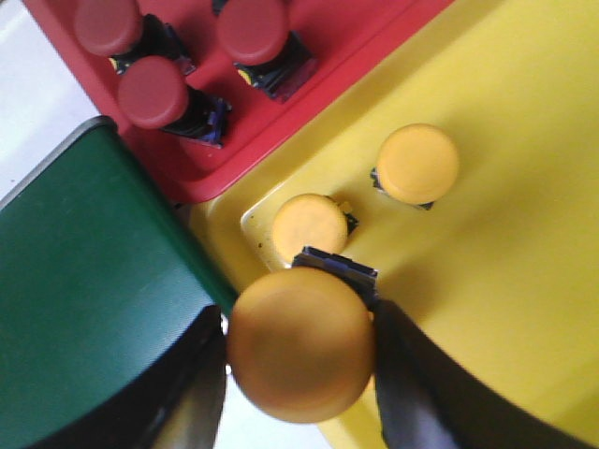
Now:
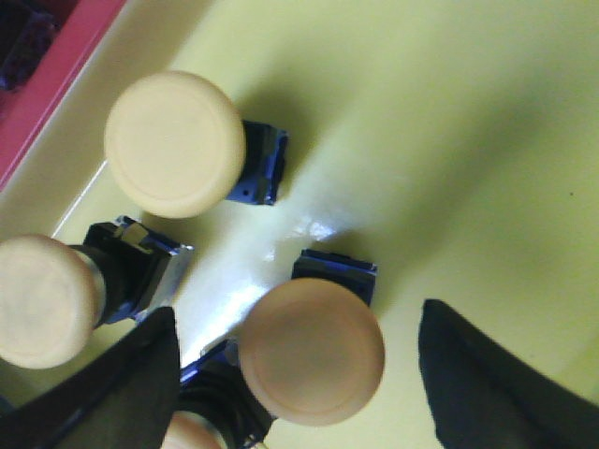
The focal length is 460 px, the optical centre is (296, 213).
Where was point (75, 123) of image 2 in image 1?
[312, 128]
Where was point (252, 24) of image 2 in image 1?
[438, 88]
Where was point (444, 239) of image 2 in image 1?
[538, 259]
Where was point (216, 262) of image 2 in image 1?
[374, 239]
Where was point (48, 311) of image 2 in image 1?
[322, 238]
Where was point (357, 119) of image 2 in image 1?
[496, 166]
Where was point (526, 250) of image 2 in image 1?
[593, 279]
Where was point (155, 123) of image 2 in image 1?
[413, 148]
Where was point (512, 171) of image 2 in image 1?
[595, 225]
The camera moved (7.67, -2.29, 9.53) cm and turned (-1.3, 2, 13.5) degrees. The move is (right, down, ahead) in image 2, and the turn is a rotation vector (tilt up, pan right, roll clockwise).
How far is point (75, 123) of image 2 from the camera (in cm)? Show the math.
In image 1: (312, 128)
Lens distortion: small
Without the rotation = (312, 128) rotated by (1.3, -2, -13.5) degrees = (275, 118)
Disparity in x = 275 − 75 = 200 px
Pixels from centre = 275 − 296 = -21 px
Depth = (focal length × move right − pixels from centre × move ahead) / disparity = (460 × 7.67 − (-21) × 9.53) / 200 = (3528.2 − (-200.13)) / 200 = 3728.33 / 200 = 18.6 cm
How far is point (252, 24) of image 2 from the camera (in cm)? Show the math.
In image 1: (438, 88)
Lens distortion: small
Without the rotation = (438, 88) rotated by (1.3, -2, -13.5) degrees = (388, 50)
Disparity in x = 388 − 252 = 136 px
Pixels from centre = 388 − 296 = 92 px
Depth = (focal length × move right − pixels from centre × move ahead) / disparity = (460 × 7.67 − 92 × 9.53) / 136 = (3528.2 − 876.76) / 136 = 2651.44 / 136 = 19.5 cm
